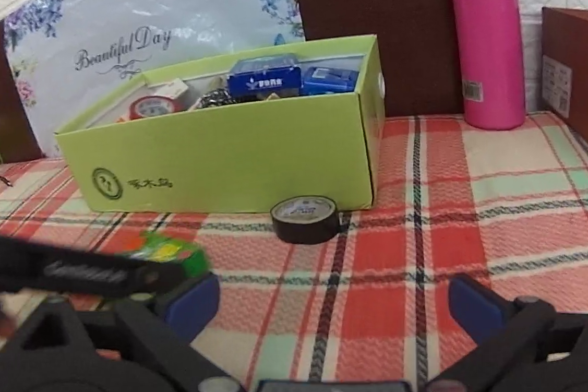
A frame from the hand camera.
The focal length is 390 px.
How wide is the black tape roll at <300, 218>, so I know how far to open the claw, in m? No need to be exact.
0.04 m
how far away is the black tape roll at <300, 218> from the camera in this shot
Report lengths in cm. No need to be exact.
26 cm
